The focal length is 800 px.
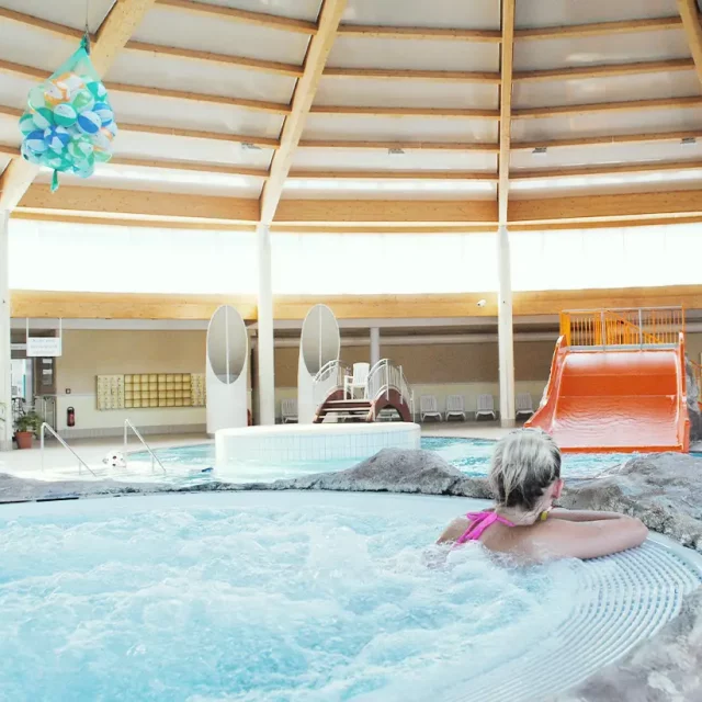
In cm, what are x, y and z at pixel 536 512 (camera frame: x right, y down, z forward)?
(73, 64, 316)

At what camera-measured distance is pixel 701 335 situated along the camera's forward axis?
2080 cm

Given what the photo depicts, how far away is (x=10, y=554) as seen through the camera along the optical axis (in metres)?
4.70

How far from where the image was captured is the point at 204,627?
11.0 feet

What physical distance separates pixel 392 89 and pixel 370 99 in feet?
1.38

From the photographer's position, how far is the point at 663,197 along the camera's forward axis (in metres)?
16.8

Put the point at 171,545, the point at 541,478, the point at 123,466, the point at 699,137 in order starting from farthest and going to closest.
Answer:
the point at 699,137 → the point at 123,466 → the point at 171,545 → the point at 541,478

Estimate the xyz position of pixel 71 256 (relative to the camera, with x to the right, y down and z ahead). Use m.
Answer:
(-5.62, -1.91, 16.16)

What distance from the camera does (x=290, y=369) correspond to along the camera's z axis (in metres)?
21.2

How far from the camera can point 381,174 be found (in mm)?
15844

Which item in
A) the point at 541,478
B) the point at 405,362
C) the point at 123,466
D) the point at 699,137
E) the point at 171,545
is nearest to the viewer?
the point at 541,478

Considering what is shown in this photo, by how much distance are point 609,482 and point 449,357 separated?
17.1 m

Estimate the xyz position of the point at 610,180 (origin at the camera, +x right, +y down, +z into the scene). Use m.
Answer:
(5.35, -3.52, 16.56)

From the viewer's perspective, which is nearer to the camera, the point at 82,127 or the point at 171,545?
the point at 171,545

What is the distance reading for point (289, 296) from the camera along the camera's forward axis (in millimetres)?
17312

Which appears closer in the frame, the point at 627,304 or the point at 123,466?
the point at 123,466

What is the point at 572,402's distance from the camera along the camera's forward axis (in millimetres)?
11547

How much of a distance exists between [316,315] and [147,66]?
576 cm

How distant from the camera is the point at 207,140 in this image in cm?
1448

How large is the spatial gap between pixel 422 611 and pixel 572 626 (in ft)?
2.43

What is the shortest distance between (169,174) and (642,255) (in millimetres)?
10451

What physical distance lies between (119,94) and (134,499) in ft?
29.5

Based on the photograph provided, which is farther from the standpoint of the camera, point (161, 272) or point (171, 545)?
point (161, 272)
